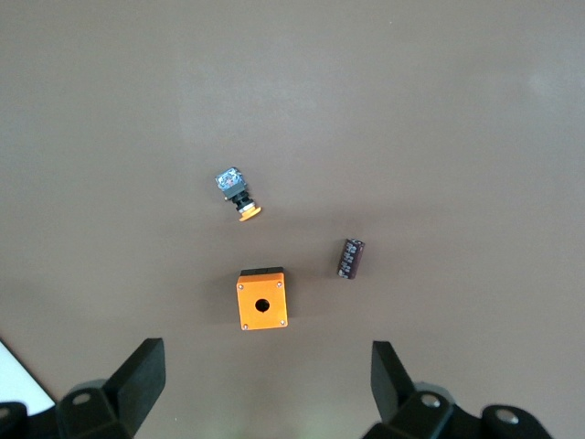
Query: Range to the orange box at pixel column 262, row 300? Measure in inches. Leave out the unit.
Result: 21.7
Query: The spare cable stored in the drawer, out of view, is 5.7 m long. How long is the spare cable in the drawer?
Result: The spare cable is 5.7 m long.
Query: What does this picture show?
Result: A robot gripper's black fingers are seen above a plain greyish-beige surface holding an orange box with a black hole, a small dark cylinder, and a small part with a blue-grey body and a yellow end.
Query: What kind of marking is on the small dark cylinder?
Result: It has pale printed lettering on its dark side.
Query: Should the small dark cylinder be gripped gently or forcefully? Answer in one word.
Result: Gently
